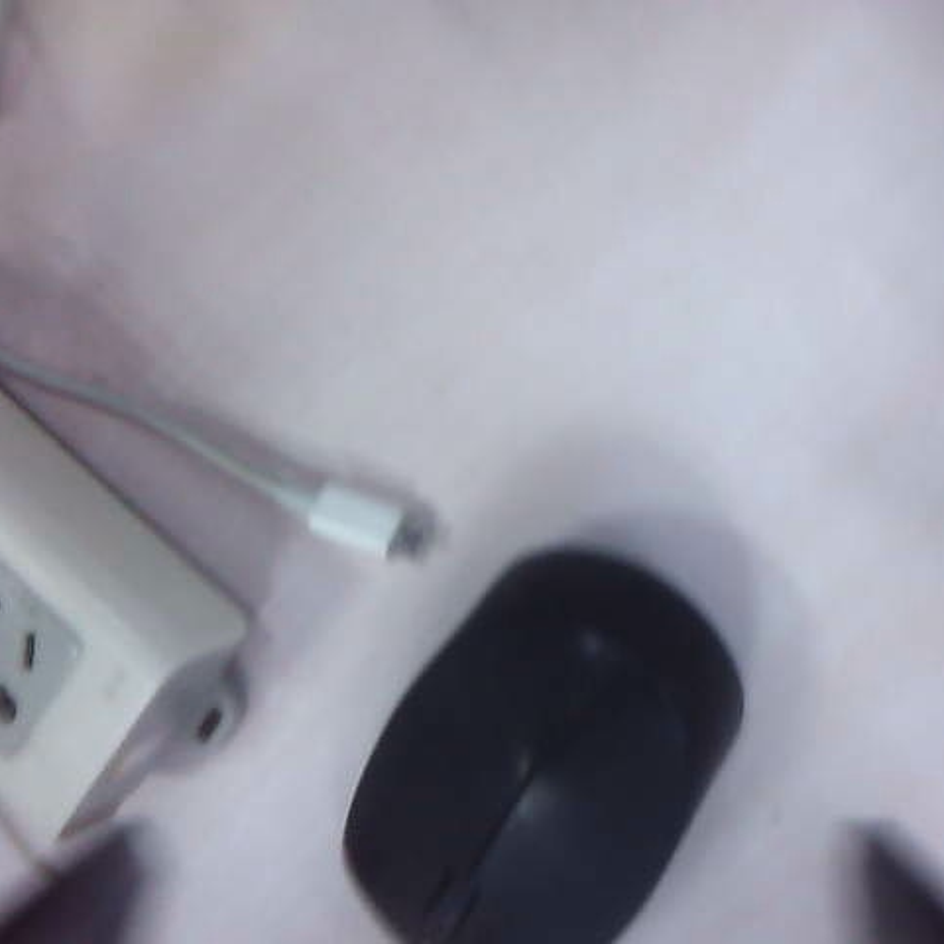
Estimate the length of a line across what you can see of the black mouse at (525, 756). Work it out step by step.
Actual size ≈ 5.9 cm
Endpoints: (408, 692), (680, 841)
Size in pixels = √((680 − 408)² + (841 − 692)²) = 310 px
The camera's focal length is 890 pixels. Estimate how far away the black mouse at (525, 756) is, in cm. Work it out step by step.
Distance = focal length × actual size ÷ size in pixels = 890 × 5.9 ÷ 310 = 16.9 cm
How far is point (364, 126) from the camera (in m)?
0.202
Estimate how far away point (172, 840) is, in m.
0.226
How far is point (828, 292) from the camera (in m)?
0.180
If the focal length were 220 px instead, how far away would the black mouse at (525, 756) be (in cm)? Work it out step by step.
Distance = focal length × actual size ÷ size in pixels = 220 × 5.9 ÷ 310 = 4.2 cm
